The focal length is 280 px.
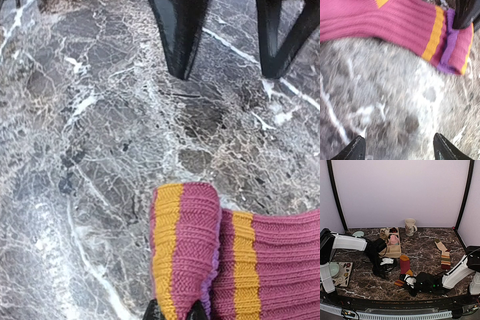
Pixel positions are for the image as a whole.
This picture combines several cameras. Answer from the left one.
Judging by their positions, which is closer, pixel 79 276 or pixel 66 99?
pixel 79 276

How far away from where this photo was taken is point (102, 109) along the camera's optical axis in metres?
0.165

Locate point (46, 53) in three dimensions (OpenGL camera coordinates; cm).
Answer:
(-9.6, 9.0, -20.7)

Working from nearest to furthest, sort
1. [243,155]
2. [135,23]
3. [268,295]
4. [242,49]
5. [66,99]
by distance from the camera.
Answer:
[268,295], [243,155], [66,99], [242,49], [135,23]

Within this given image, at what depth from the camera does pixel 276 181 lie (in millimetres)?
133

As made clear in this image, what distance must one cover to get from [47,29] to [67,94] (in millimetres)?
112

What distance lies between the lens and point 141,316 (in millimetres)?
99

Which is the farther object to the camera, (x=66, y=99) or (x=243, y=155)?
(x=66, y=99)

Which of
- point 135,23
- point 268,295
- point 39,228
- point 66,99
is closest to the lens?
point 268,295

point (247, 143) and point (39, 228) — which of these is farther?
point (247, 143)

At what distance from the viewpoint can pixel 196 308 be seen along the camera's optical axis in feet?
0.262

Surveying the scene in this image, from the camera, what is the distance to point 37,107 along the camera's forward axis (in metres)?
0.169

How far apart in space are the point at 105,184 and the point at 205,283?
71mm

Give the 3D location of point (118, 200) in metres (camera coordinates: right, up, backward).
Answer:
(-0.020, -0.019, -0.130)

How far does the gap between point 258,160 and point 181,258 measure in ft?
0.257

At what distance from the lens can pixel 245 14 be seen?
0.239 m

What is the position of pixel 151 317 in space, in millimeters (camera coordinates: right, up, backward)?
(-3, -49, -77)

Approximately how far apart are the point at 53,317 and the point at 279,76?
18.1 cm

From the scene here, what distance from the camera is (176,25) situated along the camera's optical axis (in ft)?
0.392

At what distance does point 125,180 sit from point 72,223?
0.110 ft

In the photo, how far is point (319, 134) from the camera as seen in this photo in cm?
15.1

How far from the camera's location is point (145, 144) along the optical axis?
148mm

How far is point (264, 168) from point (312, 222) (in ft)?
0.128
